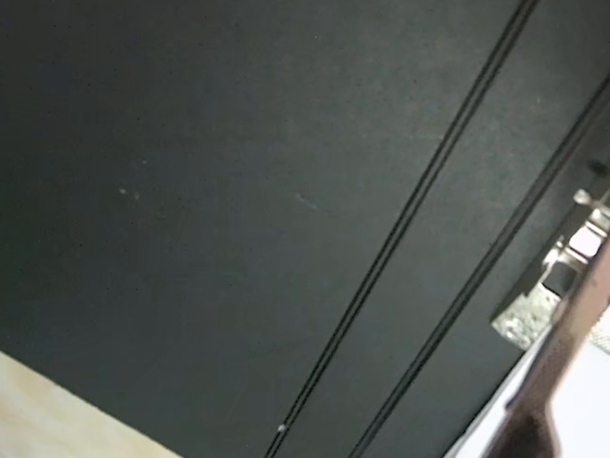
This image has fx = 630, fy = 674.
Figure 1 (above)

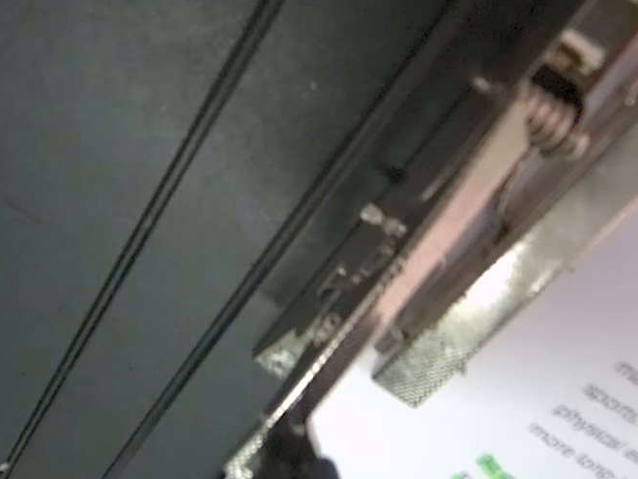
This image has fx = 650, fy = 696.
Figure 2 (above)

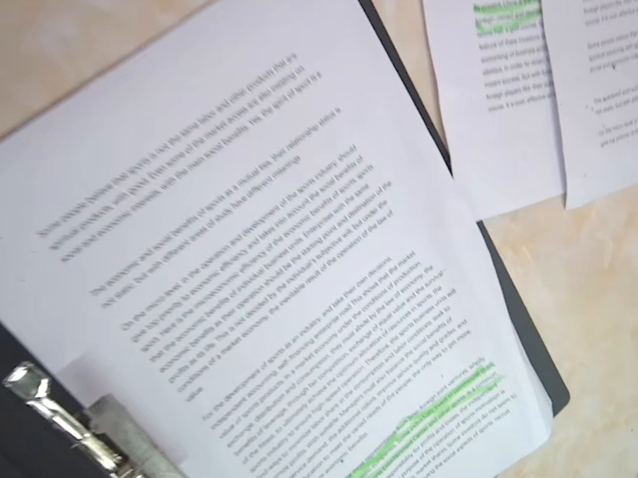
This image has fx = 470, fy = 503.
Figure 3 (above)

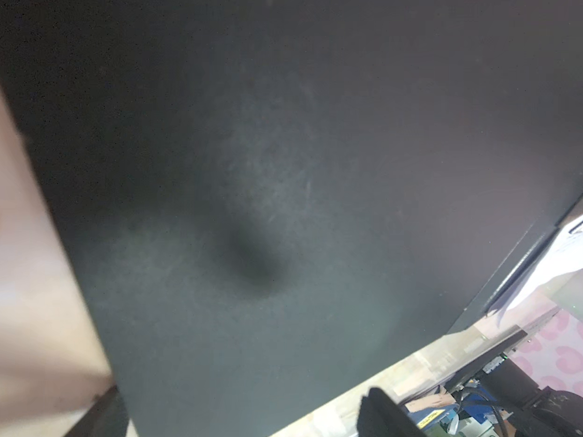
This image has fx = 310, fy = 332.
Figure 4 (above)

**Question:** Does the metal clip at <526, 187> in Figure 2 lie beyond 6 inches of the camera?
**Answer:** No.

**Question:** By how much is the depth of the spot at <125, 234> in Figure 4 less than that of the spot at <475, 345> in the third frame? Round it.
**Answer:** 9 inches.

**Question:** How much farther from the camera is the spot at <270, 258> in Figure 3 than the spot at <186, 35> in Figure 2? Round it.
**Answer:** 6 inches.

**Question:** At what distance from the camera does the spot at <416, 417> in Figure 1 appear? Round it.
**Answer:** About 7 inches.

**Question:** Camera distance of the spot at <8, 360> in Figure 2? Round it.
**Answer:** About 5 inches.

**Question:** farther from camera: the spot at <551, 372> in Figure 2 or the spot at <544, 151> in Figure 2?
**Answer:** The spot at <551, 372> in Figure 2.

